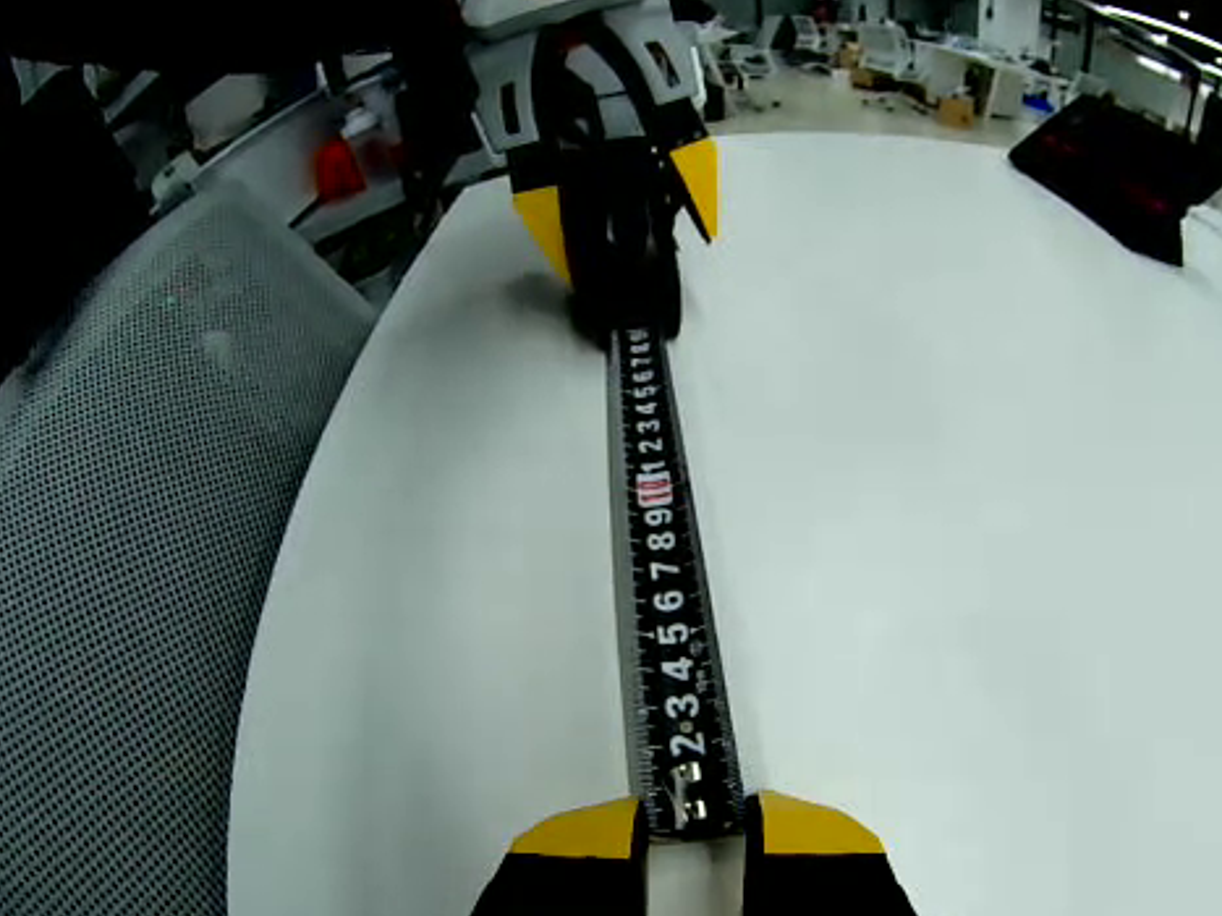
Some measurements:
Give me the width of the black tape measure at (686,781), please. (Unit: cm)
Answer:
2.4 cm
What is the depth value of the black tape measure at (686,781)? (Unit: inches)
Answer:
4.7 in
